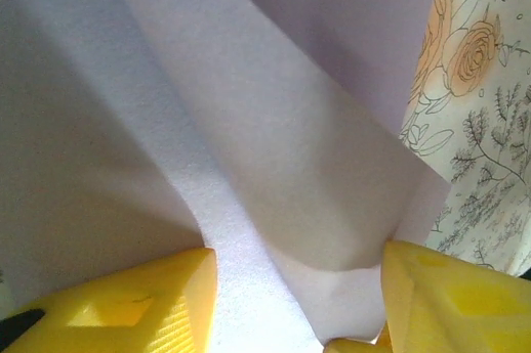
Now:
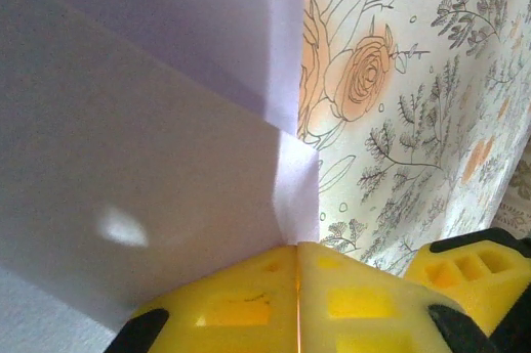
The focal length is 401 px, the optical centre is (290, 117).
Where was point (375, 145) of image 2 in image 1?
[471, 129]
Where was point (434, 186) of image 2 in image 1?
[514, 199]
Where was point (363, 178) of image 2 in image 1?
[456, 158]
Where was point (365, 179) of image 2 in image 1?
[457, 160]
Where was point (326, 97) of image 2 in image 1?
[441, 66]
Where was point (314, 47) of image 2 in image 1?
[440, 18]
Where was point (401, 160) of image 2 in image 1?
[489, 154]
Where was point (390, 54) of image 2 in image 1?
[496, 44]
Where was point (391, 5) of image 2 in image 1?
out of view
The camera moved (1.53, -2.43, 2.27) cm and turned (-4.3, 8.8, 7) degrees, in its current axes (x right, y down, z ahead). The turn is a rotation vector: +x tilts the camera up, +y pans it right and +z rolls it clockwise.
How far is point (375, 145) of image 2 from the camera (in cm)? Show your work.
Same point in image 1: (471, 129)
Lens distortion: small
Without the rotation = (471, 129) rotated by (4.3, -8.8, -7) degrees = (400, 82)
Shift in y = 82 - 145 = -63 px
Pixels from centre = 82 - 117 = -35 px
Depth = (focal length * move down - pixels from centre * move ahead) / shift = (401 * (-2.43) - (-35) * 2.27) / (-63) = (-974.43 - (-79.45)) / (-63) = -894.98 / (-63) = 14.2 cm
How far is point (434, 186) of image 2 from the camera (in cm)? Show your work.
Same point in image 1: (514, 199)
Lens distortion: small
Without the rotation = (514, 199) rotated by (4.3, -8.8, -7) degrees = (443, 141)
Shift in y = 141 - 186 = -45 px
Pixels from centre = 141 - 117 = 24 px
Depth = (focal length * move down - pixels from centre * move ahead) / shift = (401 * (-2.43) - 24 * 2.27) / (-45) = (-974.43 - 54.48) / (-45) = -1028.91 / (-45) = 22.9 cm
